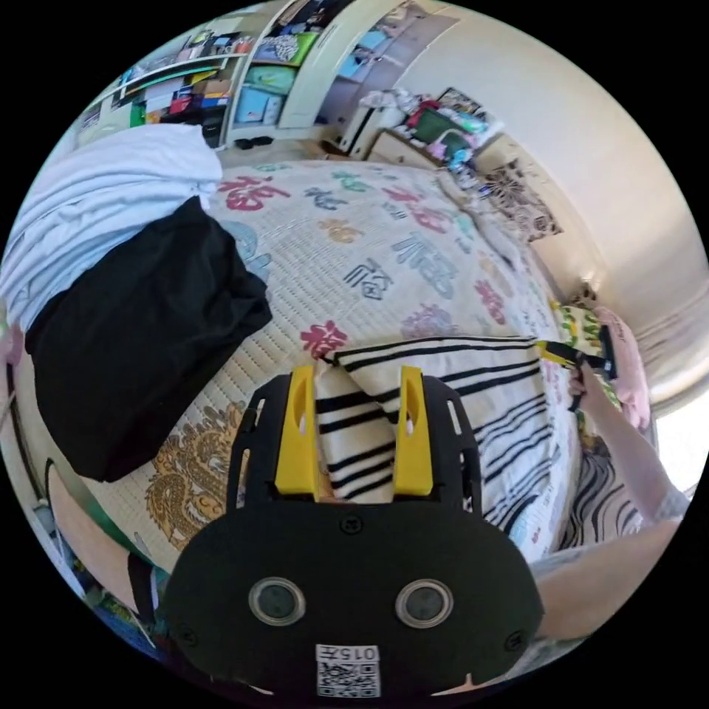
viewer distance to the surface at (196, 214):
13 cm
real distance the surface at (520, 296) to the surface at (394, 359):
65 cm
the surface at (227, 404) depth:
15 cm
the surface at (520, 296) depth:
55 cm
